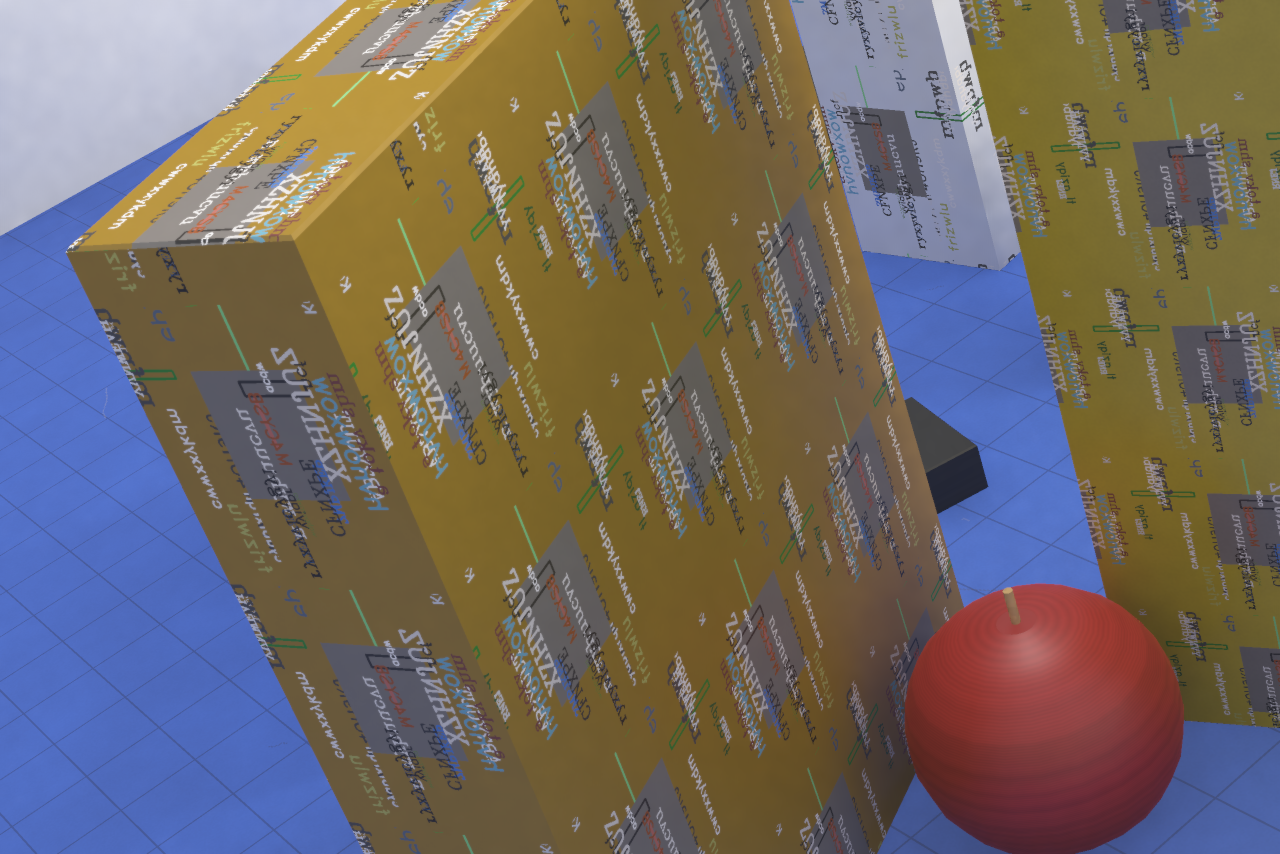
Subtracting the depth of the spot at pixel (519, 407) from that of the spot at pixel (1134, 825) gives 114 millimetres.
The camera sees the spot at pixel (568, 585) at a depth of 478 millimetres.
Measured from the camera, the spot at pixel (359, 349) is 416 millimetres away.
